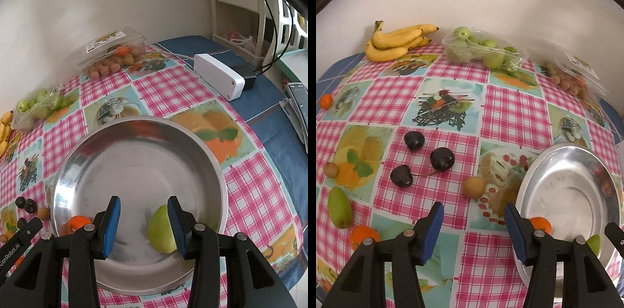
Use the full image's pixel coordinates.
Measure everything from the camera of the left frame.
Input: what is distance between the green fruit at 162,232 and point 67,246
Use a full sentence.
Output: Measured point to point, the green fruit at 162,232 and point 67,246 are 3.8 inches apart.
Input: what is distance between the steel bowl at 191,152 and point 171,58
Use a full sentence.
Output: Measured point to point, the steel bowl at 191,152 and point 171,58 are 10.9 inches apart.
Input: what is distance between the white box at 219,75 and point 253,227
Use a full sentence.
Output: Measured point to point, the white box at 219,75 and point 253,227 are 9.7 inches apart.
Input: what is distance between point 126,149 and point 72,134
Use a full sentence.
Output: Measured point to point, point 126,149 and point 72,134 are 5.1 inches apart.
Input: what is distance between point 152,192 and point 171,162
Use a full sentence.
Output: Measured point to point, point 152,192 and point 171,162 are 1.9 inches apart.
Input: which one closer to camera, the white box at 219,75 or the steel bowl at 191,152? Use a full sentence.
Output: When the white box at 219,75 and the steel bowl at 191,152 are compared by distance to the camera, the closer is the steel bowl.
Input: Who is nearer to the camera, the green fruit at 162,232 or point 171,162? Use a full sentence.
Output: Measured from the camera, the closer of the green fruit at 162,232 and point 171,162 is the green fruit at 162,232.
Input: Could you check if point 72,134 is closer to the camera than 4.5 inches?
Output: No
